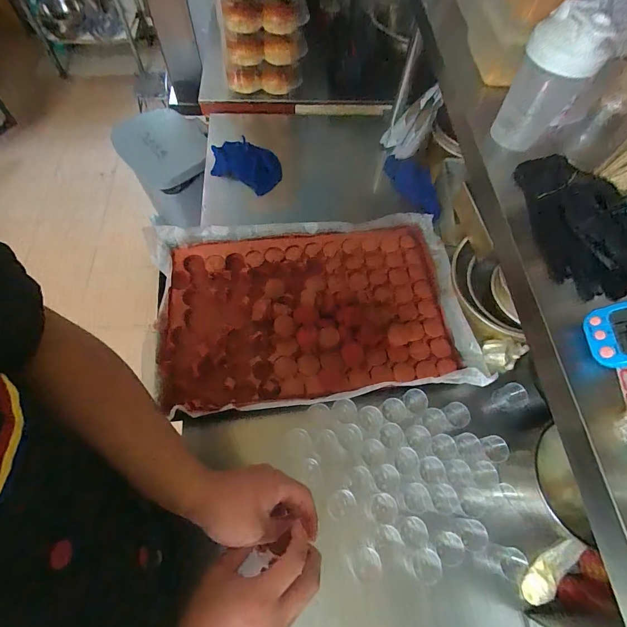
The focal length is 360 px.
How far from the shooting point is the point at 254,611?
1.013ft

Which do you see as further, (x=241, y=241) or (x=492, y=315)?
(x=241, y=241)

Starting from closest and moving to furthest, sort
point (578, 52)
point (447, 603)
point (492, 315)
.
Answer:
point (578, 52) < point (447, 603) < point (492, 315)

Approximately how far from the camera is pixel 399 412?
0.68 meters

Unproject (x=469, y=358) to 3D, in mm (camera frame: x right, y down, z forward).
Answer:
(305, 88, 696)

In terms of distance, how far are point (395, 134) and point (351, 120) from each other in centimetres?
17.6

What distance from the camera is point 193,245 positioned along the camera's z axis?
786 mm

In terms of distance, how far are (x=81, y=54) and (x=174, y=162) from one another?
139.0cm

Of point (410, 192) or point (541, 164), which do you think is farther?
point (410, 192)

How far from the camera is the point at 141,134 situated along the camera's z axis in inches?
52.49

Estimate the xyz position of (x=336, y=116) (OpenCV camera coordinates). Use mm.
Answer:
(69, -584, 1060)

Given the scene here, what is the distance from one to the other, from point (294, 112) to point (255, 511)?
1053 mm

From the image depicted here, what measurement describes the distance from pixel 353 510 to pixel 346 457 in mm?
84

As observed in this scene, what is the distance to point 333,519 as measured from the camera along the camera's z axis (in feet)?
1.96

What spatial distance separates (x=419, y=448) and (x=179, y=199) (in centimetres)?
119.3

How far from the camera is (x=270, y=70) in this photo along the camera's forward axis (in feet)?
3.11

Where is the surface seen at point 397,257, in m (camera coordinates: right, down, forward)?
(0.190, -0.127, 0.809)

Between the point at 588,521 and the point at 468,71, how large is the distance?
820 millimetres

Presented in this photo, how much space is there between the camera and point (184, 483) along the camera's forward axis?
35.9cm

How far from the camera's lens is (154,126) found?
1.39 meters

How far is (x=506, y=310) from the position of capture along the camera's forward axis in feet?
2.30

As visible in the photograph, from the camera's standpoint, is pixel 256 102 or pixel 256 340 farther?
pixel 256 102

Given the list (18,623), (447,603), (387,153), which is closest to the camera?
(18,623)
